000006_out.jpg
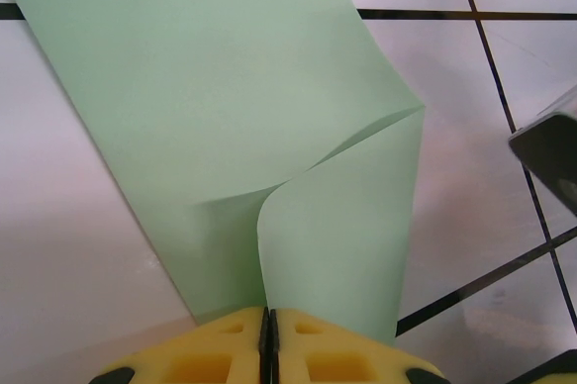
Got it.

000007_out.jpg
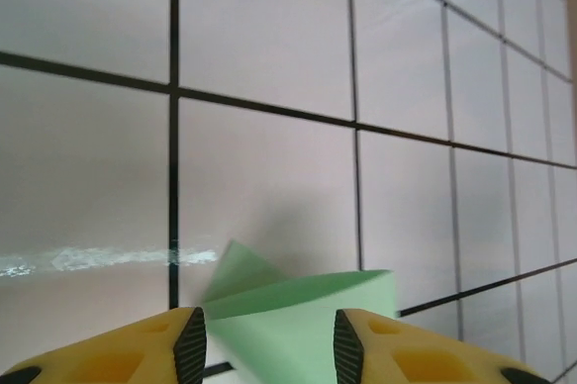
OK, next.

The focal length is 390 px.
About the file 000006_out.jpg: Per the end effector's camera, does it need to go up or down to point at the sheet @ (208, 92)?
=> up
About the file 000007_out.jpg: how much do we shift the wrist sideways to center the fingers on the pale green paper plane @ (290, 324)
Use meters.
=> right 0.008
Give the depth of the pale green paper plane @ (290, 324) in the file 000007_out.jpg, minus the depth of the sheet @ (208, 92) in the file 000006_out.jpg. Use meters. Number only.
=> 0.046
